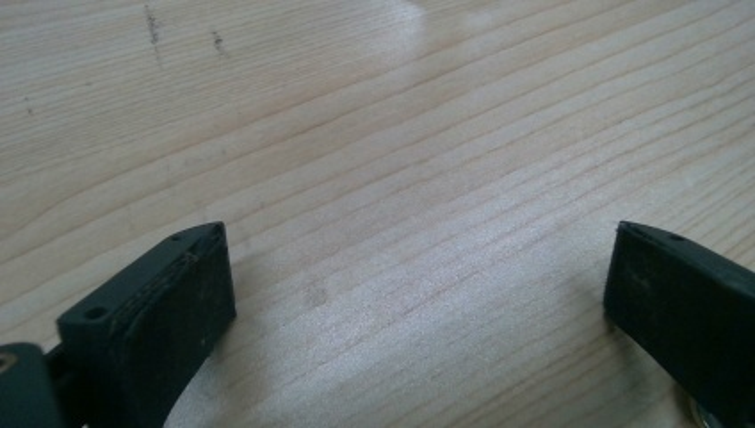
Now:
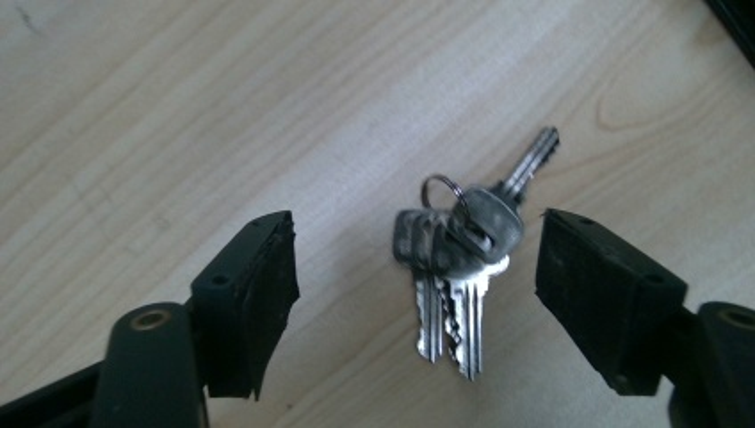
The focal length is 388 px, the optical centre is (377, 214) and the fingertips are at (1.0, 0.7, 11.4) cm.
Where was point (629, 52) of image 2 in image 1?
out of view
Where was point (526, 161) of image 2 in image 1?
out of view
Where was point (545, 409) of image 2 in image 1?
out of view
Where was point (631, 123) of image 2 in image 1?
out of view
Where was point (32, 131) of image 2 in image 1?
[176, 142]
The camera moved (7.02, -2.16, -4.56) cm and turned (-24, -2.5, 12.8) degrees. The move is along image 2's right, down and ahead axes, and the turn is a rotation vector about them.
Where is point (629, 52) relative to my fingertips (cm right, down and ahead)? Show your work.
Same point in image 1: out of view, so can't triangulate
Estimated depth: about 13.0 cm
Right of the camera = (x - centre x) * depth / focal length = (629 - 377) * 13.0 / 388 = 8.4 cm
Down from the camera = (y - centre y) * depth / focal length = (52 - 214) * 13.0 / 388 = -5.4 cm
From the fingertips = (right, down, depth) - fingertips = (8.4, -5.4, 13.0) - (1.0, 0.7, 11.4) = (7.4, -6.1, 1.6) cm
Would the fingertips close on that exact spot? no
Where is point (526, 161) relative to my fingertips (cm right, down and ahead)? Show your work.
Same point in image 1: out of view, so can't triangulate
Estimated depth: about 13.2 cm
Right of the camera = (x - centre x) * depth / focal length = (526 - 377) * 13.2 / 388 = 5.1 cm
Down from the camera = (y - centre y) * depth / focal length = (161 - 214) * 13.2 / 388 = -1.8 cm
From the fingertips = (right, down, depth) - fingertips = (5.1, -1.8, 13.2) - (1.0, 0.7, 11.4) = (4.1, -2.5, 1.8) cm
Would the fingertips close on that exact spot? no
